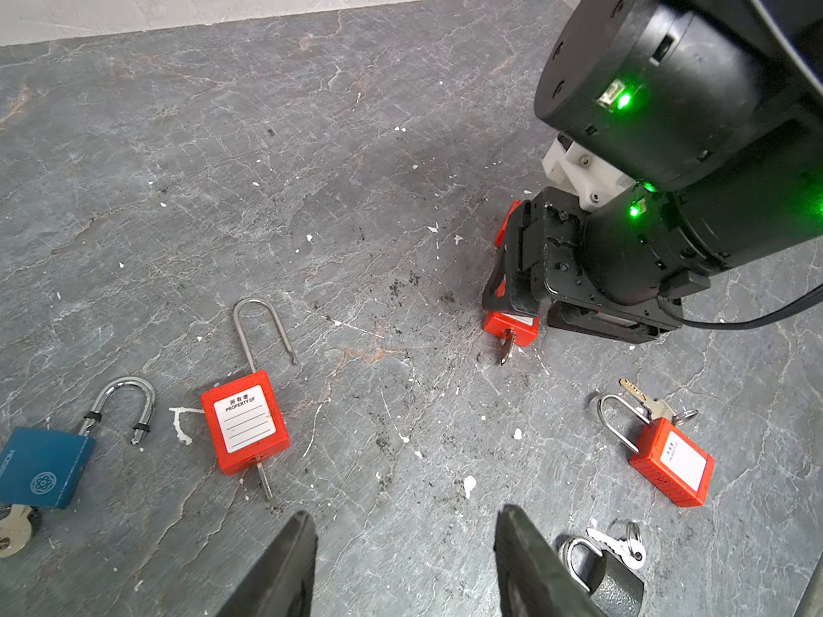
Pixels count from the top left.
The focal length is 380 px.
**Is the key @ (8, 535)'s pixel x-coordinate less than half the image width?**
yes

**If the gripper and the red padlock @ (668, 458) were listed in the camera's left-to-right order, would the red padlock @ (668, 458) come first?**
no

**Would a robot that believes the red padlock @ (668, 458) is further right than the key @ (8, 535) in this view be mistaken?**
no

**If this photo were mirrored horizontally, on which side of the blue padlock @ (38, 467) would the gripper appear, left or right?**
left

